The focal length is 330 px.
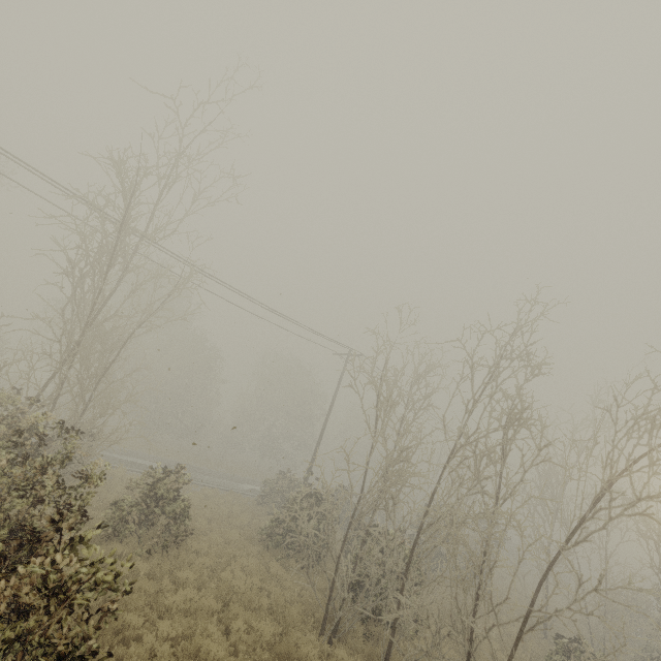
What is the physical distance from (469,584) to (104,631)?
8.01m

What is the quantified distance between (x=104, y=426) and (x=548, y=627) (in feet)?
79.8

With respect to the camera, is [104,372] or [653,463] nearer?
[653,463]

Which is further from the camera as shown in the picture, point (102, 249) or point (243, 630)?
point (102, 249)

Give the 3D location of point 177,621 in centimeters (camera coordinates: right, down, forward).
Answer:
(-376, 713, 811)

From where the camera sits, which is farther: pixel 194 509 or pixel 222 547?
pixel 194 509

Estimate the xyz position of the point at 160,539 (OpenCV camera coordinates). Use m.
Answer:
(-6.51, 8.02, 12.67)

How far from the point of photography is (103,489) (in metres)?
15.3

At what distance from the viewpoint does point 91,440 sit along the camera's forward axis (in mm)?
15078

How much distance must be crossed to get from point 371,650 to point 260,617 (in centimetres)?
336

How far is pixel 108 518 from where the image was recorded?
35.8 feet

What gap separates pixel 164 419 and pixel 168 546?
24.9 metres

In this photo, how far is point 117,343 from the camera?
15312 millimetres

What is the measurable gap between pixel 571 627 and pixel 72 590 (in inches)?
1170

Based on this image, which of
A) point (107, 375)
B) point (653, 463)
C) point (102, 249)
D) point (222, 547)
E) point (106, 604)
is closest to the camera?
point (106, 604)

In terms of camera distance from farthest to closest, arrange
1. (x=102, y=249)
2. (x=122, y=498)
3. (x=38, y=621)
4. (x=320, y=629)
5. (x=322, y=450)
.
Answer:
1. (x=322, y=450)
2. (x=102, y=249)
3. (x=122, y=498)
4. (x=320, y=629)
5. (x=38, y=621)

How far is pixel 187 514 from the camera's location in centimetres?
1172

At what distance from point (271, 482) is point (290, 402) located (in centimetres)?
2285

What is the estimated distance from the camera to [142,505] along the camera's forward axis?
451 inches

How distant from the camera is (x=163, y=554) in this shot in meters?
11.4

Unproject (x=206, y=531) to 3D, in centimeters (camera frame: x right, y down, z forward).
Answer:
(-580, 936, 1540)
